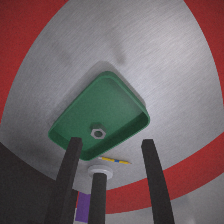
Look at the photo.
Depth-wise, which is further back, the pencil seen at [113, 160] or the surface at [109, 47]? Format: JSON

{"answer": "pencil seen at [113, 160]"}

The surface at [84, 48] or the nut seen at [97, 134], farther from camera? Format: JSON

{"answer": "nut seen at [97, 134]"}

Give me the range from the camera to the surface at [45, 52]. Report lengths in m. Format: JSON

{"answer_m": 0.182}

